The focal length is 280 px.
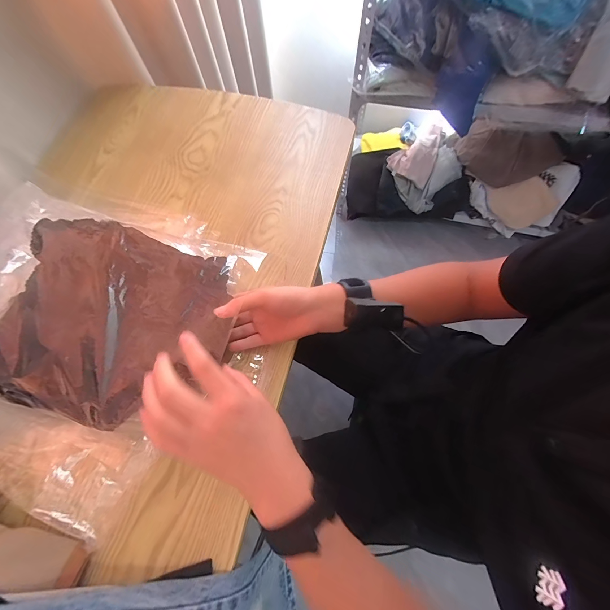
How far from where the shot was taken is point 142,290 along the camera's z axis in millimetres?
337

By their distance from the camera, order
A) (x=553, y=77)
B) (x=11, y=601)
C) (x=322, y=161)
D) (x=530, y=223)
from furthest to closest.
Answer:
(x=530, y=223) → (x=553, y=77) → (x=322, y=161) → (x=11, y=601)

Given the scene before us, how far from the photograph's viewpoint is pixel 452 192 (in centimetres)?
113.3

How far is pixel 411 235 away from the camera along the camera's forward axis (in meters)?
1.29

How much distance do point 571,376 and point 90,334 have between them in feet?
1.50

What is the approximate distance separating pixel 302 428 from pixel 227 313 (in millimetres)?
829

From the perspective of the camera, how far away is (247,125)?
0.57 metres

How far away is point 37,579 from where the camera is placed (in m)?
0.28

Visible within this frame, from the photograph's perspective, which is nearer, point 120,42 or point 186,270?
point 186,270

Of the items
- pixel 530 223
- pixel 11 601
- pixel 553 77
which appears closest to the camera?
pixel 11 601

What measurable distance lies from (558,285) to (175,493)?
1.542ft

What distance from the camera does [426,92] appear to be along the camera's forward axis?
2.452 feet

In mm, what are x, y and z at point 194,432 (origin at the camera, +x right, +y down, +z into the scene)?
(-92, 106, 228)

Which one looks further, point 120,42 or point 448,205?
point 448,205

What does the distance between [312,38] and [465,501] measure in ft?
5.04

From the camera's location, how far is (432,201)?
116.3 centimetres

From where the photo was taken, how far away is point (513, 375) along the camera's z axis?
301mm

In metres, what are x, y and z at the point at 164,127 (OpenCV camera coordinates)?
(-0.291, -0.369, 0.573)

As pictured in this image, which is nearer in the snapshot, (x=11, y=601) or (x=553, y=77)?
(x=11, y=601)

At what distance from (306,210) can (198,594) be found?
20.70 inches

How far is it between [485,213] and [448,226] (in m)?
0.15

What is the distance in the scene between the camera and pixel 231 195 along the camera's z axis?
506mm

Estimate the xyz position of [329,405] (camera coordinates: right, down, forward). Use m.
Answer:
(0.095, 0.395, 1.080)
